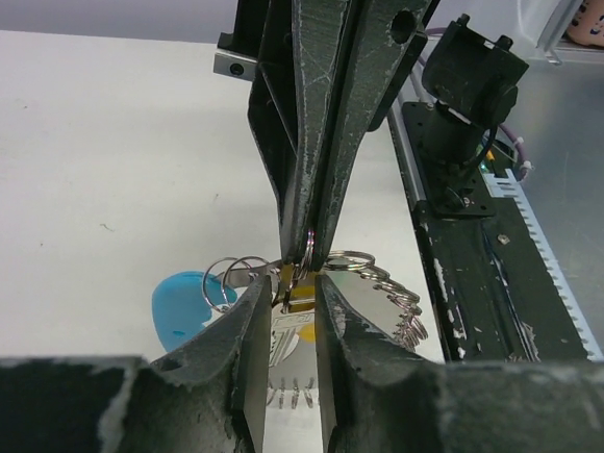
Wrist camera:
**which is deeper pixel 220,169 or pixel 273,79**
pixel 220,169

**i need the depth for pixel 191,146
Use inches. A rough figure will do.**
19

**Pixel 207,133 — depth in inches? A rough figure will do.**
19

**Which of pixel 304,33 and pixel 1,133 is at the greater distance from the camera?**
pixel 1,133

